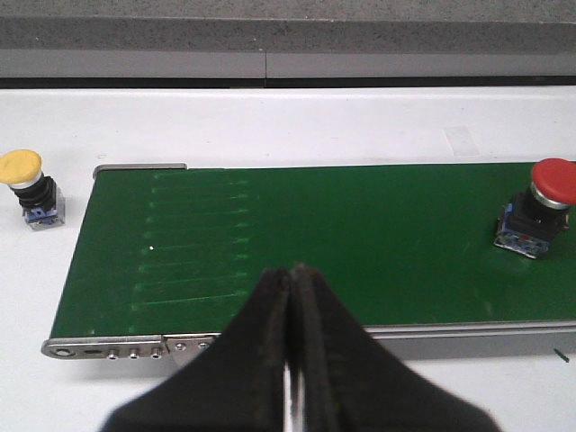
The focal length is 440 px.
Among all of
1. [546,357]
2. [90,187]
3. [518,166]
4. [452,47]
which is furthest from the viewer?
[452,47]

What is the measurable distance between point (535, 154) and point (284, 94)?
0.30 m

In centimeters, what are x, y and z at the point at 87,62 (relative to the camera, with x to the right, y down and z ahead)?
(-23.9, -15.9, 52.9)

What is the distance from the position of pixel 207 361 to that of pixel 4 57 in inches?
22.89

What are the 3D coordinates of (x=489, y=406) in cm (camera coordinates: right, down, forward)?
(15.3, 16.1, 34.0)

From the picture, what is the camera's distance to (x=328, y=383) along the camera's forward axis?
63mm

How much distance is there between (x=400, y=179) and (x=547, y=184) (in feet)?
0.37

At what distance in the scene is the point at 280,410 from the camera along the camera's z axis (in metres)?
0.06

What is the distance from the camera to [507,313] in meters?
0.31

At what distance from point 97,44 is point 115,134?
0.343 feet

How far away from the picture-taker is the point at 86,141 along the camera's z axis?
494mm

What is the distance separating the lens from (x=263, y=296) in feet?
0.30

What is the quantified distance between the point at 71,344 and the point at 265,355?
26.9 cm

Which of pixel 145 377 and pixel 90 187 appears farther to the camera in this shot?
pixel 90 187

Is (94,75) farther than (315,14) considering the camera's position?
Yes

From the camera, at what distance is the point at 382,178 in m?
0.39

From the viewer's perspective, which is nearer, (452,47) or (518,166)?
(518,166)

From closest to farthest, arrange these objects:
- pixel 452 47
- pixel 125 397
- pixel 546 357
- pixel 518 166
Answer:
pixel 125 397
pixel 546 357
pixel 518 166
pixel 452 47

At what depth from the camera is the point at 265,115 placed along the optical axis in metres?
0.53

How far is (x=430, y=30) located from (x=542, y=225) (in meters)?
0.28

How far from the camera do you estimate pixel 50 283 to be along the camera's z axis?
0.39 m

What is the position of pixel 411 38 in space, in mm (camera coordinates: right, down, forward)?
(142, -182, 513)

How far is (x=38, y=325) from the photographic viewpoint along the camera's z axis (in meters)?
0.37
